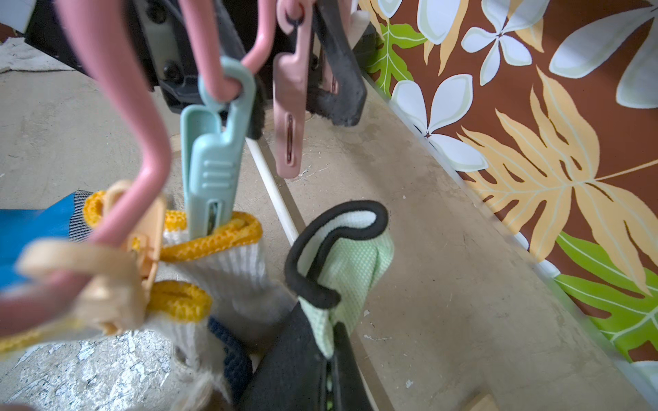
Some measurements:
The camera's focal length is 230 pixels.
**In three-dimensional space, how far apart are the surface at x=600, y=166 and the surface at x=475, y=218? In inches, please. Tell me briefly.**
The estimated distance from the surface at x=475, y=218 to the surface at x=600, y=166 is 5.2 inches.

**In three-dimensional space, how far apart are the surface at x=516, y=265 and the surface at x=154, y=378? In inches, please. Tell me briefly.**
The estimated distance from the surface at x=154, y=378 to the surface at x=516, y=265 is 16.9 inches.

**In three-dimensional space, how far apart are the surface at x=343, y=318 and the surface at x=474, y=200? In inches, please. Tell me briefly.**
The estimated distance from the surface at x=474, y=200 to the surface at x=343, y=318 is 14.3 inches.

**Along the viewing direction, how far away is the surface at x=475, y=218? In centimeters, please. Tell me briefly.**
In camera coordinates, the surface at x=475, y=218 has a depth of 33.8 centimeters.

